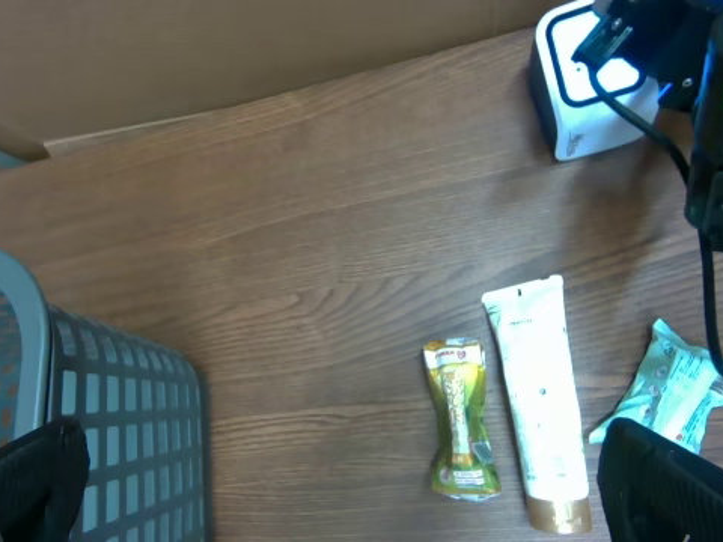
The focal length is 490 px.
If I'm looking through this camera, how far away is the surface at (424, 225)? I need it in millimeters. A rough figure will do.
525 mm.
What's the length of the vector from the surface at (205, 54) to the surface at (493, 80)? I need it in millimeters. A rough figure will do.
327 mm.
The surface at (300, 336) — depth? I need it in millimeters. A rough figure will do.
523 mm.
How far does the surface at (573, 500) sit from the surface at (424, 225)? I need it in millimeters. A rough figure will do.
285 mm.
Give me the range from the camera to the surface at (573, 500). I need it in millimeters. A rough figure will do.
397 mm.
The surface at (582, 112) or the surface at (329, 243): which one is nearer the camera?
The surface at (582, 112).
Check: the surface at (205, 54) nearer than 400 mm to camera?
No.
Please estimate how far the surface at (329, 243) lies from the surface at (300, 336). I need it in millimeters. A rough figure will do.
107 mm.
